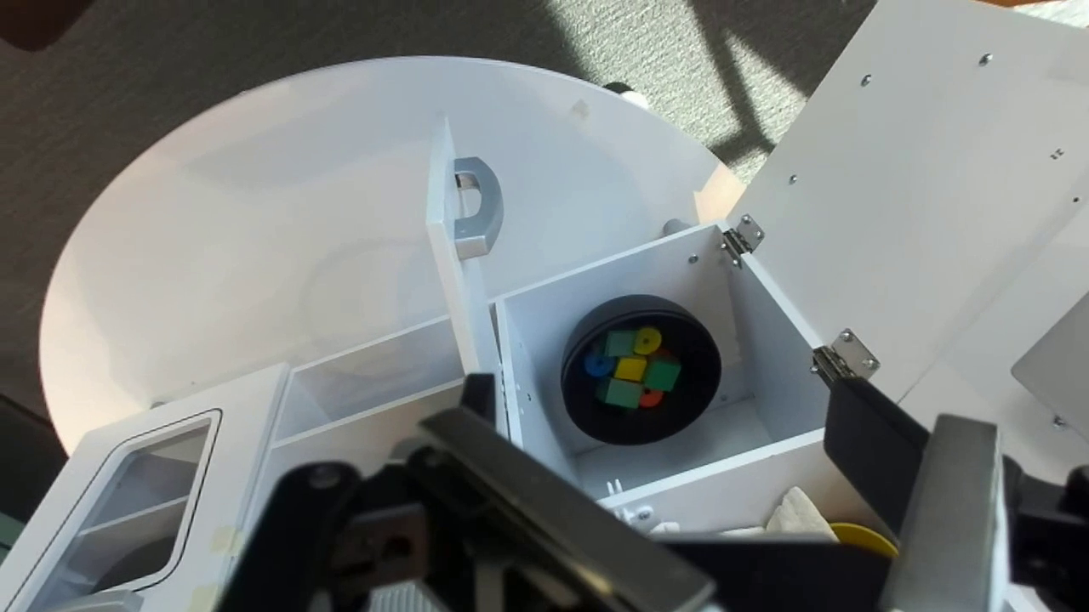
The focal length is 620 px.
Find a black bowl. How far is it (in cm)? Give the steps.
Position in the image: (618, 426)
Opposite edges: (561, 370), (721, 370)
Size in the image = 721 - 561 = 160 px
Physical size ≈ 17.0 cm
Depth = focal length × physical size / size in the image = 620 × 17.0 / 160 = 65.9 cm
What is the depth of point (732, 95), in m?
1.388
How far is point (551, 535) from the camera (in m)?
0.084
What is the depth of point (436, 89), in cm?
61.2
